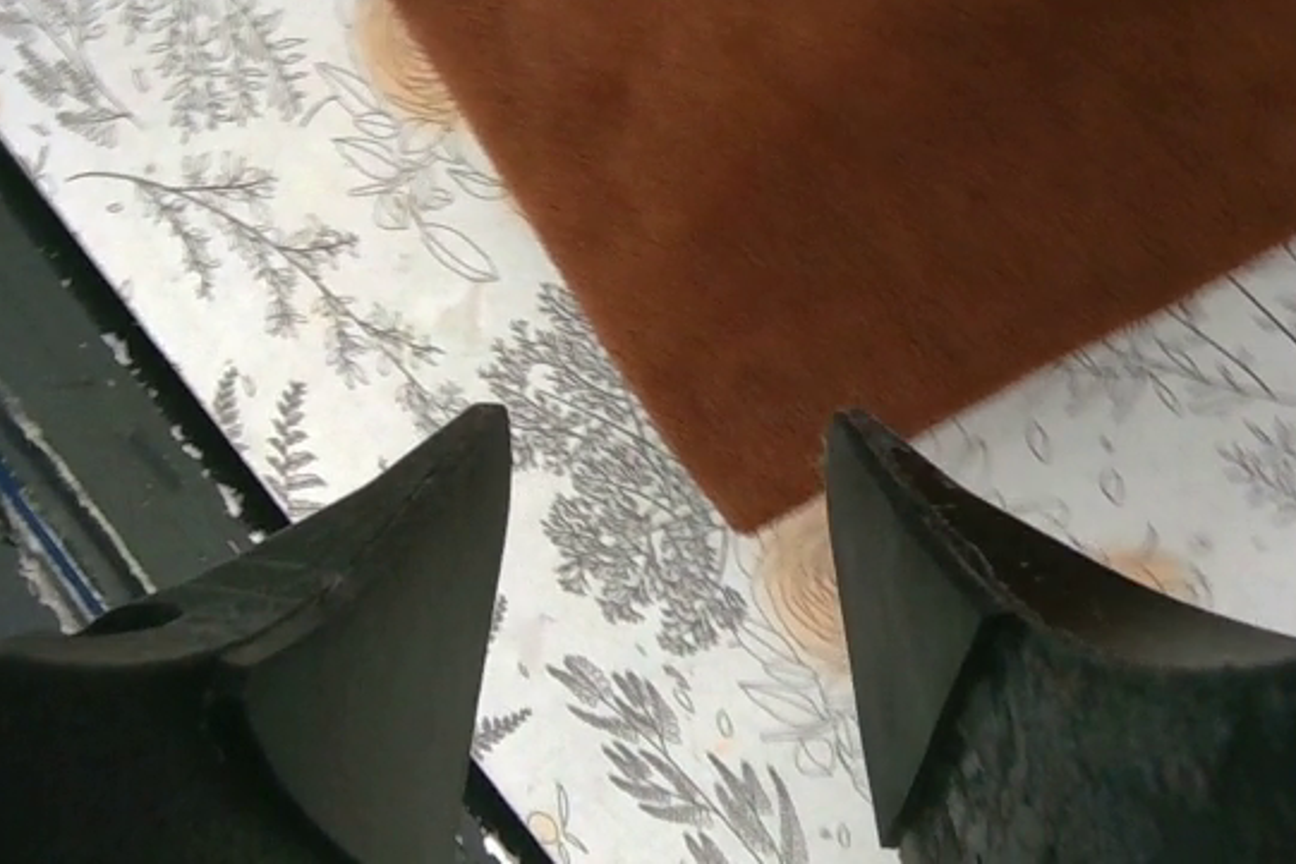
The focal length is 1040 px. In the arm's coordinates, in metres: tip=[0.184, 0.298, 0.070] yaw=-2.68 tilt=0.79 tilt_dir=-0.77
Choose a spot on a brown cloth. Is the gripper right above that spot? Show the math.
Brown cloth: at (940, 15)
Going straight down, the gripper lands at: (760, 350)
Offset right in the image: about 0.032 m
Offset up in the image: about 0.062 m
Image right, in the arm's axes = (cos(yaw), sin(yaw)) = (cos(-2.68), sin(-2.68)) = (-0.895, -0.445)
Image up, in the arm's axes = (-sin(yaw), cos(yaw)) = (0.445, -0.895)
Move = offset right * image right + offset up * image up = 0.032 * (-0.895, -0.445) + 0.062 * (0.445, -0.895) = (-0.001, -0.070) m
New position = tip + move = (0.184, 0.298) + (-0.001, -0.070) = (0.183, 0.228) m
Length of the move = sqrt((-0.001)^2 + (-0.070)^2) = 0.070 m
Lined up (within 0.02 m)? 0.070 >= 0.02, so no
